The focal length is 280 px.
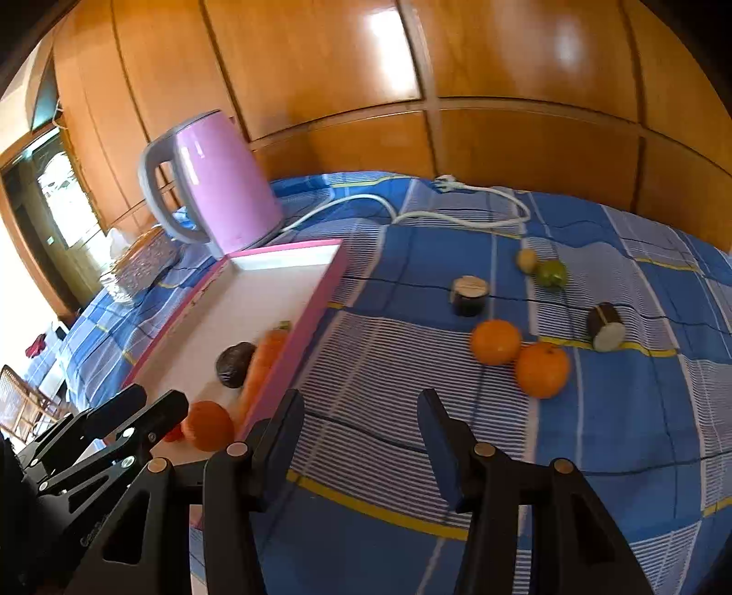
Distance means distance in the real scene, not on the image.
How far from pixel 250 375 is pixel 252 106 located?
54.5cm

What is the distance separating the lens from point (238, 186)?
1.157 ft

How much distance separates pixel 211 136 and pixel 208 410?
362mm

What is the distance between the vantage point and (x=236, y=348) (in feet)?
0.731

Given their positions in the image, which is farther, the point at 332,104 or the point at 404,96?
the point at 332,104

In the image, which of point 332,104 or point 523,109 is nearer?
point 523,109

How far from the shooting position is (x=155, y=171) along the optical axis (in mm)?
272

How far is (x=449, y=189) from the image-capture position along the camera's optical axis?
0.418m

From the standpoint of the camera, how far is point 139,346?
12.29 inches

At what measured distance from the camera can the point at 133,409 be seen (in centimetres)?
13.8

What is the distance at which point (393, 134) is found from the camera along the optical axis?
0.402m

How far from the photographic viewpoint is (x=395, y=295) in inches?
10.45

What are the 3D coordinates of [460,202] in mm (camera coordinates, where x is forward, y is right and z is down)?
(353, 140, -164)

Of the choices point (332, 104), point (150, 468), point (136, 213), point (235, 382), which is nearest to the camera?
point (150, 468)

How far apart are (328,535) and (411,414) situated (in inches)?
3.75

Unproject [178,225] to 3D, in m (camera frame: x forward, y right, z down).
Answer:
(0.328, -0.262, -0.134)

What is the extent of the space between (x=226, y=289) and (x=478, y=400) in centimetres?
32.6
